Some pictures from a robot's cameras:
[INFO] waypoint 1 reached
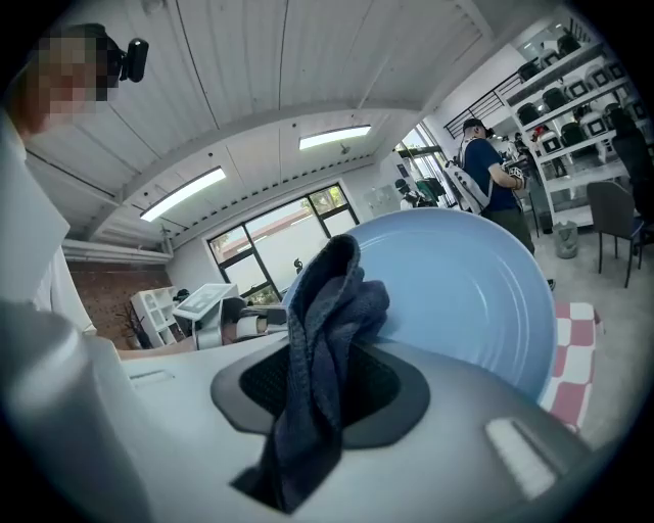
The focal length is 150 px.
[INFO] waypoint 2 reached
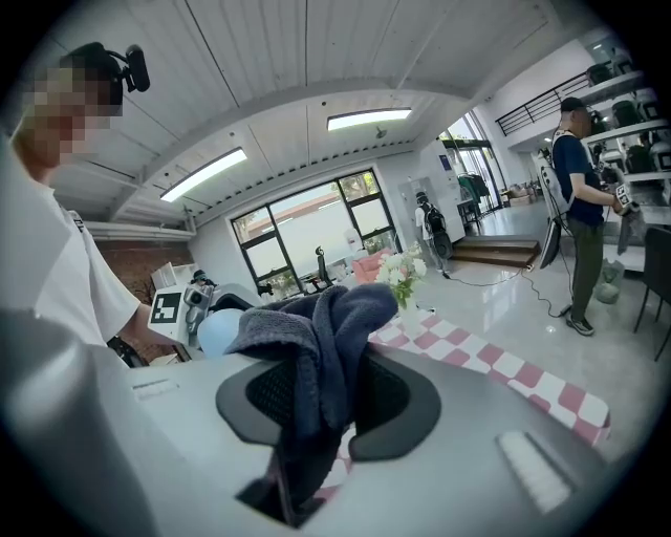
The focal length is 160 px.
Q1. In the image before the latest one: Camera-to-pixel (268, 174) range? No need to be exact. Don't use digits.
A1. two hundred sixty-nine centimetres

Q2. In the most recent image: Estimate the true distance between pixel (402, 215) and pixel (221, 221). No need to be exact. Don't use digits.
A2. four hundred three centimetres

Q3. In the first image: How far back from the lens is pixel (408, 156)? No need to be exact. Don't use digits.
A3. four hundred thirty-six centimetres

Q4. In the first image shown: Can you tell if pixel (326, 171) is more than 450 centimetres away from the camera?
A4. no

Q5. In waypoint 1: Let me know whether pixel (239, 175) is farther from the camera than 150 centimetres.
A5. yes

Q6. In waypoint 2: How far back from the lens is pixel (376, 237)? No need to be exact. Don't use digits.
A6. three hundred sixty-three centimetres

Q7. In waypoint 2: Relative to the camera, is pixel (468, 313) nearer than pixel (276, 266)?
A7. yes

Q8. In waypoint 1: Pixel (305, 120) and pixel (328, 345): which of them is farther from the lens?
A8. pixel (305, 120)

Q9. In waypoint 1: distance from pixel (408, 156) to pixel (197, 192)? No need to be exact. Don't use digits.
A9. five hundred ninety-eight centimetres

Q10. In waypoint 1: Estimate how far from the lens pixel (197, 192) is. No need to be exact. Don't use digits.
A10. two hundred three centimetres

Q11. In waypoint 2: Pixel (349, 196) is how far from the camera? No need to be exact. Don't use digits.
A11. three hundred forty-seven centimetres

